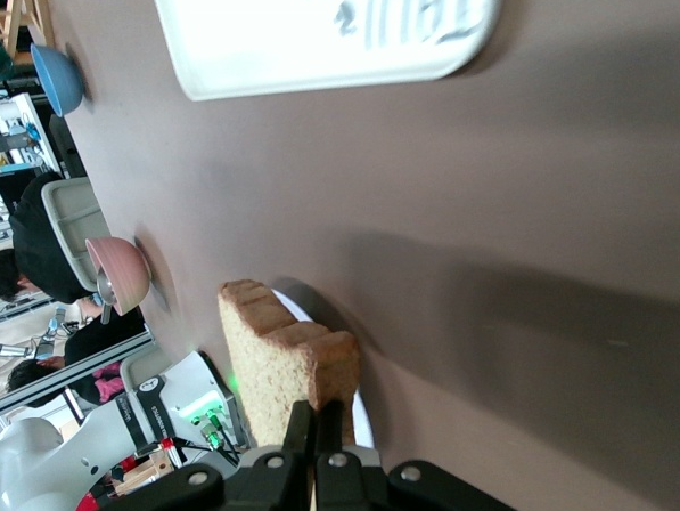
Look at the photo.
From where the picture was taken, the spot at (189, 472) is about 109mm away.
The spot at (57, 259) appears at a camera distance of 1793mm.
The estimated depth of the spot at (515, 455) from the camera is 293mm.
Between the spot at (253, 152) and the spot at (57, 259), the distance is 1732mm.
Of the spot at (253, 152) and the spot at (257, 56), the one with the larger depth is the spot at (253, 152).
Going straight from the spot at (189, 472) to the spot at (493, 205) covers 193mm.
